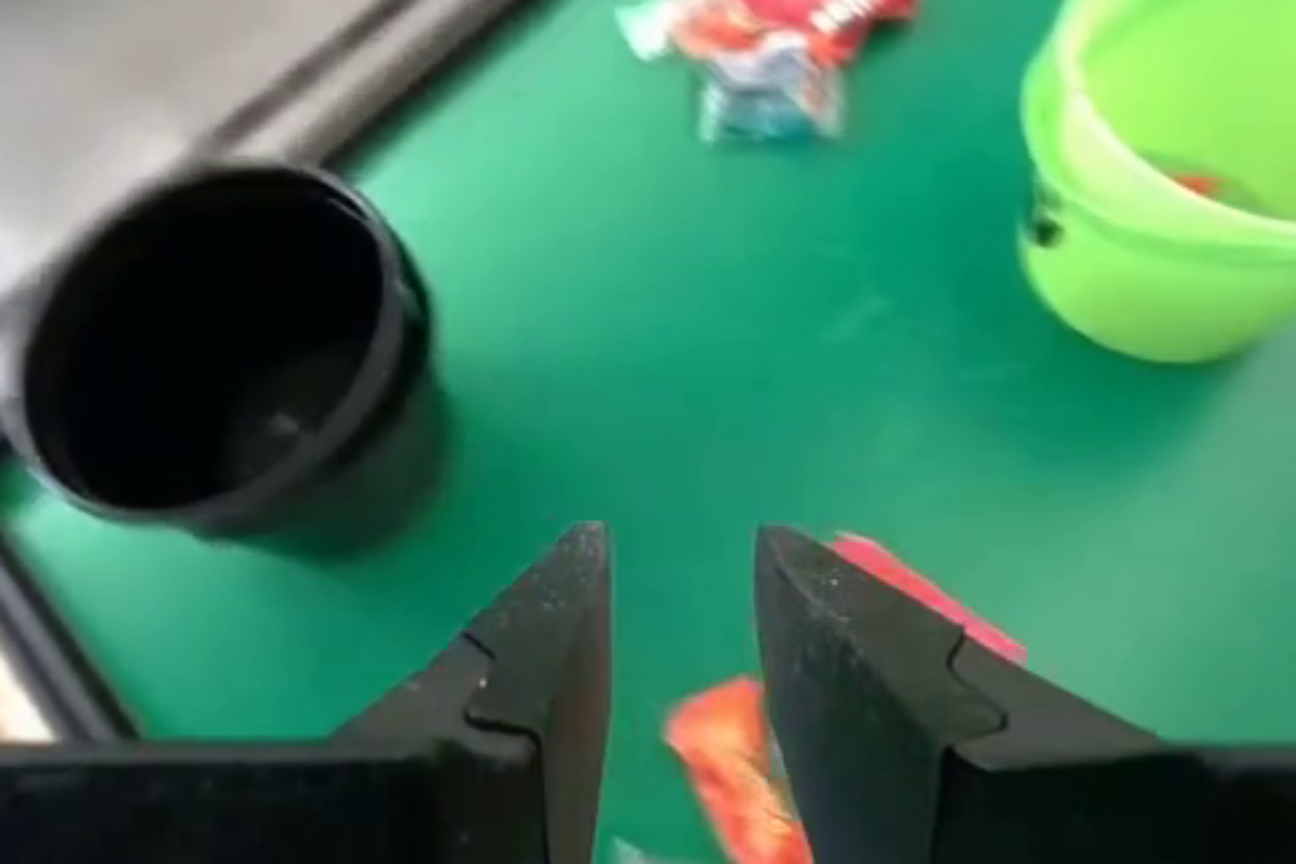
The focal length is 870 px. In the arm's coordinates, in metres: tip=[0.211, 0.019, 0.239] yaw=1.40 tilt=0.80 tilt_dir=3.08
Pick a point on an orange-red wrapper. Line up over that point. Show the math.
Orange-red wrapper: pixel (728, 758)
Going straight down, the gripper lands at: (705, 735)
Offset right in the image ≈ 0.007 m
Offset up in the image ≈ -0.008 m
Image right, in the arm's axes = (cos(yaw), sin(yaw)) = (cos(1.40), sin(1.40)) = (0.170, 0.985)
Image up, in the arm's axes = (-sin(yaw), cos(yaw)) = (-0.985, 0.170)
Move = offset right × image right + offset up × image up = 0.007 × (0.170, 0.985) + (-0.008) × (-0.985, 0.170) = (0.009, 0.006) m
New position = tip + move = (0.211, 0.019) + (0.009, 0.006) = (0.220, 0.025) m
Length of the move = √(0.009² + 0.006²) = 0.011 m
Lined up already (within 0.02 m)? 0.011 < 0.02, so yes
